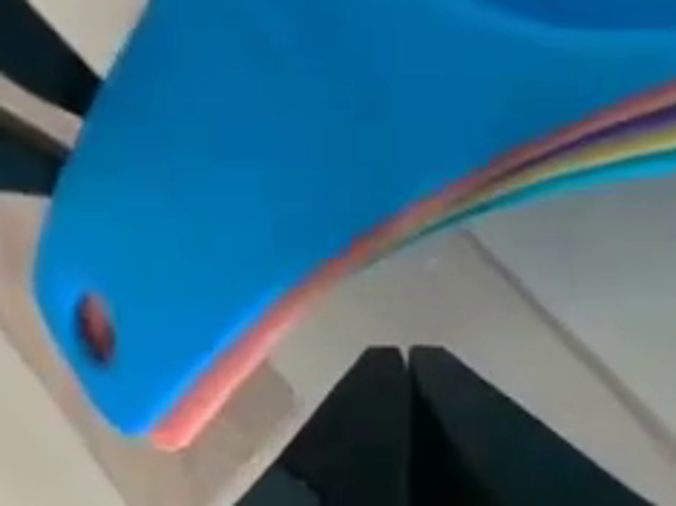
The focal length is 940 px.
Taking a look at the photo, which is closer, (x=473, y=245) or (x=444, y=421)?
(x=444, y=421)

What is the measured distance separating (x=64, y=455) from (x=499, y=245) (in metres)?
0.10

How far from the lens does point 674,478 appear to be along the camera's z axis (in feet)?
0.45

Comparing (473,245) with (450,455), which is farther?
(473,245)

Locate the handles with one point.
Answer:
(156, 254)

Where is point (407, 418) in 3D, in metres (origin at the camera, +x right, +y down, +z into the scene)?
(0.006, 0.015, 0.087)

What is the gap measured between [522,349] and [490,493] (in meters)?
0.08

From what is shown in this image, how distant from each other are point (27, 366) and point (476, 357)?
3.98 inches

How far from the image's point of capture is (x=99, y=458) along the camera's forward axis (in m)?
0.19

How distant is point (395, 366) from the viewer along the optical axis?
3.91 inches

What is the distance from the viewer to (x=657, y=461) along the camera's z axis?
0.14 m

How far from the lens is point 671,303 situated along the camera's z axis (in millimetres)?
138

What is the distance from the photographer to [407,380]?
0.313ft

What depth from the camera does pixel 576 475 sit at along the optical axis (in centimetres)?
7.4

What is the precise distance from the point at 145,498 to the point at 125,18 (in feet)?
0.31

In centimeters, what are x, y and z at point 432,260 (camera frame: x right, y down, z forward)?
(1.6, 0.1, 15.5)

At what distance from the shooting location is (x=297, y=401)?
16.8 cm
